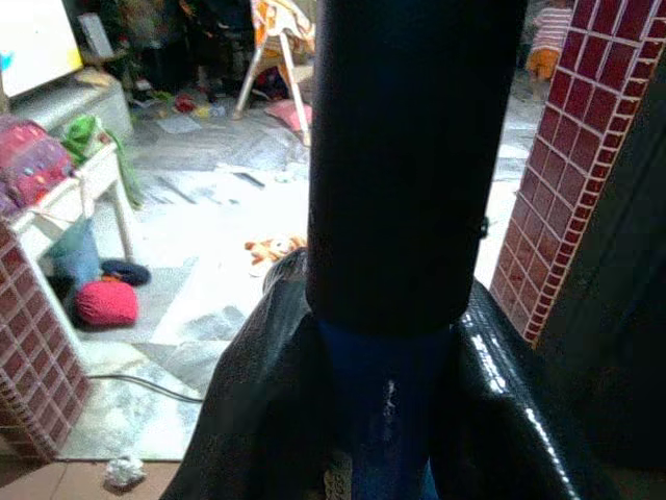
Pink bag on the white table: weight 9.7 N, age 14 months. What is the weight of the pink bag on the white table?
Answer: The pink bag's weight is given as 9.7 N.
Which of the crumpled white scrap near [126, 471] and point [646, 146] is the camera farther from?
Answer: crumpled white scrap near [126, 471]
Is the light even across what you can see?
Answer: No, the floor and the left side are bright and washed out, while the right edge is very dark.
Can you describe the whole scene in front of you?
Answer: I'm looking through an opening edged with dark red tiles into a cluttered room with a pale, patterned stone floor. A pink bag sits on a white table at the left with a red rounded item below it, and an orange and white toy lies on the floor. A large black cylinder and dark, shiny parts fill the middle of my view.
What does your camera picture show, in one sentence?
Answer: It shows a messy room with items scattered on a pale floor, seen past a big black cylinder and between red-tiled edges.
